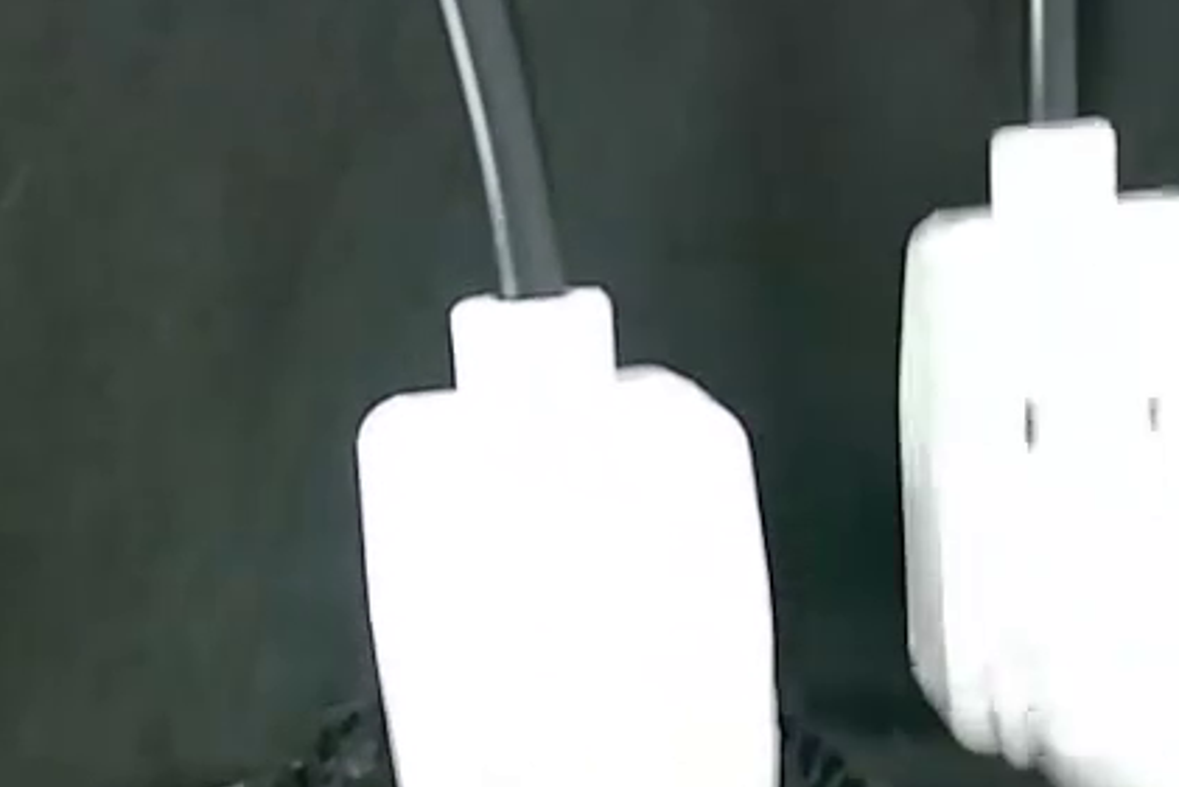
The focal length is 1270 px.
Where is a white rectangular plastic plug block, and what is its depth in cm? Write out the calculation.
Position in the image: (1071, 345)
Edges: (1060, 128), (1080, 646)
Apparent span = sqrt((1080 - 1060)^2 + (646 - 128)^2) = 518 px
Actual span ≈ 4.8 cm
Distance from the camera = focal length * actual span / apparent span = 1270 * 4.8 / 518 = 11.8 cm
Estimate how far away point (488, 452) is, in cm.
9.8
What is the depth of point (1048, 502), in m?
0.121
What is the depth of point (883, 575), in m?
0.141
